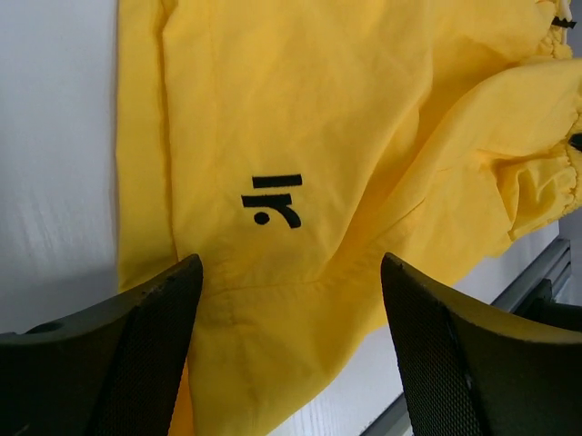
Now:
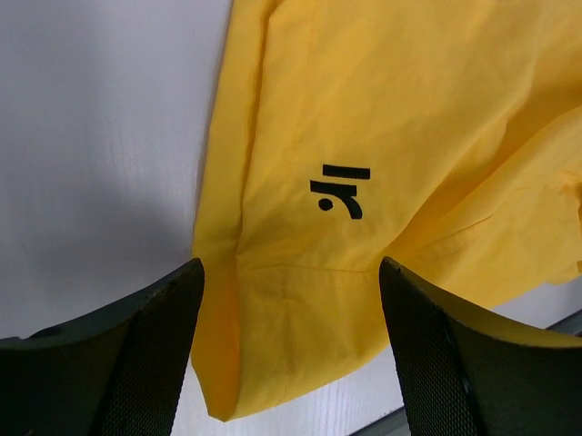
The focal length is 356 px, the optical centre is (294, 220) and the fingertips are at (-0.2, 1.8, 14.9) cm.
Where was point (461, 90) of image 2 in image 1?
[374, 82]
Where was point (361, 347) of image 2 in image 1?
[326, 361]
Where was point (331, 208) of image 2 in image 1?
[268, 221]
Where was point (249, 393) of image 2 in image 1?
out of view
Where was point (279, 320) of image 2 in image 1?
[232, 349]
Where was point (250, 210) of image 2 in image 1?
[182, 237]
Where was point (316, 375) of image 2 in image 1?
[283, 401]
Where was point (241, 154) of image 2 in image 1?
[159, 178]
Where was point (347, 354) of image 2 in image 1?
[313, 372]
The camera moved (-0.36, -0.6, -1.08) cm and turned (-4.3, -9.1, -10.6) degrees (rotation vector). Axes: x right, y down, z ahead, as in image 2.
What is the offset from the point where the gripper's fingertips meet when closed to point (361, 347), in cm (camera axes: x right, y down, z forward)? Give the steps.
In image 1: (326, 361)
Lens distortion: small
Without the rotation = (326, 361) rotated by (4.3, 9.1, 10.6) degrees = (358, 342)
Disparity in y = 342 - 347 = -5 px, too small to triangulate
Depth ≈ 18.3 cm
Right of the camera = (x - centre x) * depth / focal length = (361 - 294) * 18.3 / 356 = 3.4 cm
Down from the camera = (y - centre y) * depth / focal length = (347 - 220) * 18.3 / 356 = 6.5 cm
Offset = (right, down, depth) - fingertips = (3.4, 6.5, 18.3) - (-0.2, 1.8, 14.9) = (3.6, 4.7, 3.4) cm
Is that point where the fingertips would close? no
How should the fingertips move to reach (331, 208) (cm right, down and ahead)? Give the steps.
In image 1: (268, 221)
Lens distortion: small
Without the rotation = (268, 221) rotated by (4.3, 9.1, 10.6) degrees = (327, 195)
Disparity in y = 195 - 208 = -13 px
Pixels from centre = 195 - 220 = -25 px
Depth = (focal length * move down - pixels from centre * move ahead) / disparity = (356 * (-0.6) - (-25) * (-1.08)) / (-13) = (-213.6 - 27) / (-13) = -240.6 / (-13) = 18.5 cm
Right of the camera = (x - centre x) * depth / focal length = (331 - 294) * 18.5 / 356 = 1.9 cm
Down from the camera = (y - centre y) * depth / focal length = (208 - 220) * 18.5 / 356 = -0.6 cm
Offset = (right, down, depth) - fingertips = (1.9, -0.6, 18.5) - (-0.2, 1.8, 14.9) = (2.1, -2.4, 3.6) cm
Is that point where the fingertips would close? no
